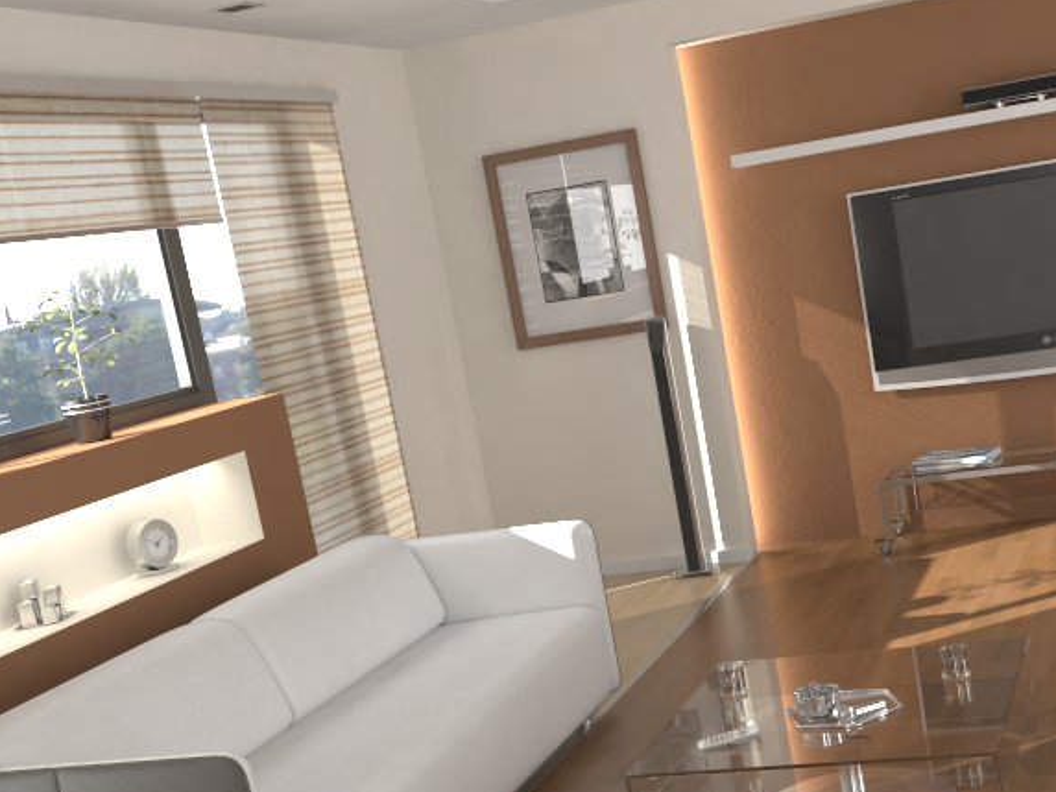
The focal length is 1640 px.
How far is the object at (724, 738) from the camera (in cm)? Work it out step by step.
Edge pixels: (697, 748), (759, 728)
Actual span ≈ 16.2 cm
Span in pixels = √((759 − 697)² + (748 − 728)²) = 65 px
Distance from the camera = focal length × actual span ÷ span in pixels = 1640 × 16.2 ÷ 65 = 408.7 cm
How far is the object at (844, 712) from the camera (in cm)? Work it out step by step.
Edge pixels: (787, 709), (900, 709)
Actual span ≈ 28.7 cm
Span in pixels = 900 − 787 = 113 px
Distance from the camera = focal length × actual span ÷ span in pixels = 1640 × 28.7 ÷ 113 = 416.5 cm
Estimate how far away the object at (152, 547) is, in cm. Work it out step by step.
Edge pixels: (154, 518), (154, 571)
Actual span ≈ 17.6 cm
Span in pixels = 571 − 518 = 53 px
Distance from the camera = focal length × actual span ÷ span in pixels = 1640 × 17.6 ÷ 53 = 544.6 cm
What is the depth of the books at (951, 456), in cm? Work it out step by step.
Edge pixels: (911, 462), (1001, 455)
Actual span ≈ 39.4 cm
Span in pixels = √((1001 − 911)² + (462 − 455)²) = 90 px
Distance from the camera = focal length × actual span ÷ span in pixels = 1640 × 39.4 ÷ 90 = 718.0 cm
